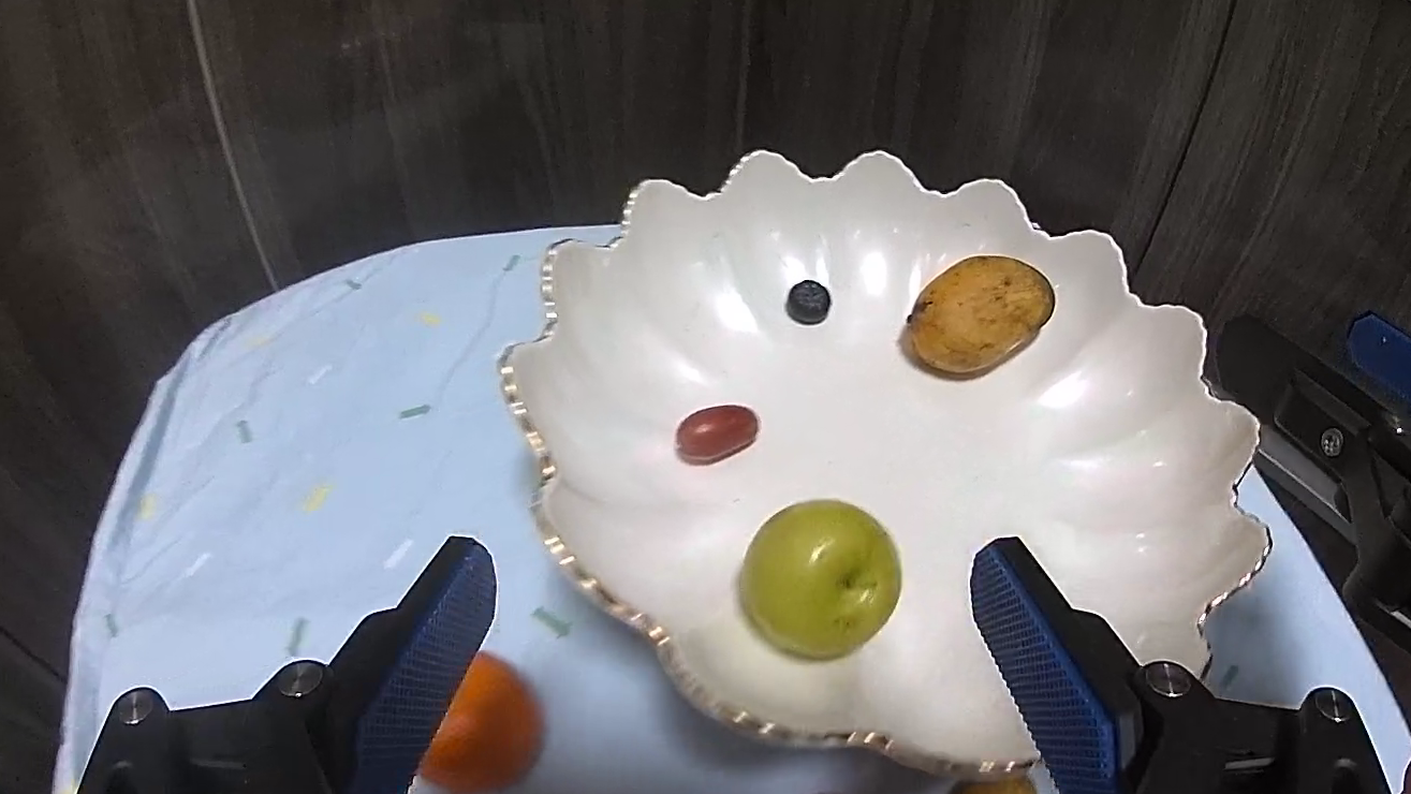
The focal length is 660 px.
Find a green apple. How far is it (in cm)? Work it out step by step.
Position in the image: (821, 576)
Edge pixels: (762, 636), (877, 521)
Size in pixels = sqrt((877 - 762)^2 + (636 - 521)^2) = 163 px
Real size: about 5.0 cm
Depth = focal length * real size / size in pixels = 660 * 5.0 / 163 = 20.2 cm
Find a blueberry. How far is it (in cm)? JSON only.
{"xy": [808, 300], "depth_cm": 31.3}
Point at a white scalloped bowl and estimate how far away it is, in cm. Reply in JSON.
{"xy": [1095, 446], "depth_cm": 26.2}
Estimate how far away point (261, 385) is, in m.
0.267
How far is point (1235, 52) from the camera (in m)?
0.274
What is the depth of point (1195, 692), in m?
0.061
